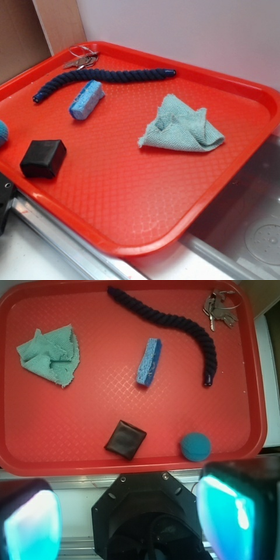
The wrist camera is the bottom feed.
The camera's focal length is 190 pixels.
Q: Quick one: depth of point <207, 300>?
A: 30.0 cm
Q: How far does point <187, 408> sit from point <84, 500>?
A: 20.0 cm
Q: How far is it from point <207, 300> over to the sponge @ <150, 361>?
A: 15.1 cm
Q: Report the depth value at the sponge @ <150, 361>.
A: 26.0 cm
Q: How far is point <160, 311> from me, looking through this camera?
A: 29.5 cm
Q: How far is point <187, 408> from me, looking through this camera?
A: 28.6 cm
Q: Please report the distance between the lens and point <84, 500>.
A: 26.6 cm
